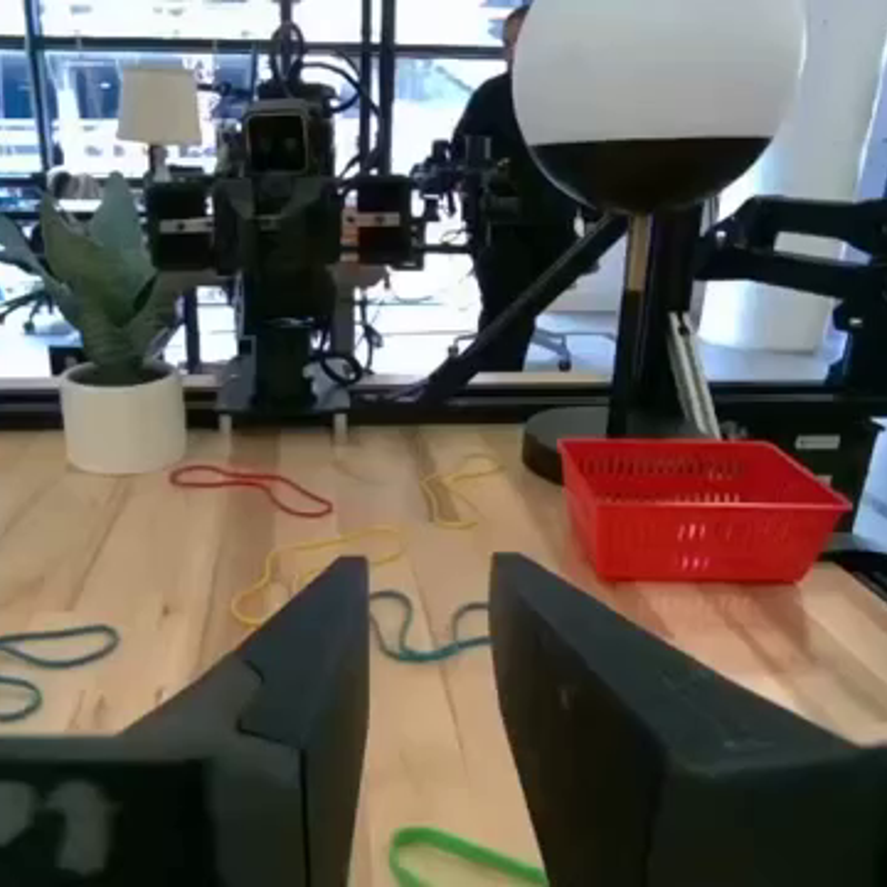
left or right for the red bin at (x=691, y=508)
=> Easy: right.
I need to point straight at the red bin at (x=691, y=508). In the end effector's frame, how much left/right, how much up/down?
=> The gripper should go 177 millimetres right and 133 millimetres down.
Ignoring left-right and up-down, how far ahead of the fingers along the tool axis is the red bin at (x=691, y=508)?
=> The red bin at (x=691, y=508) is 326 millimetres ahead.
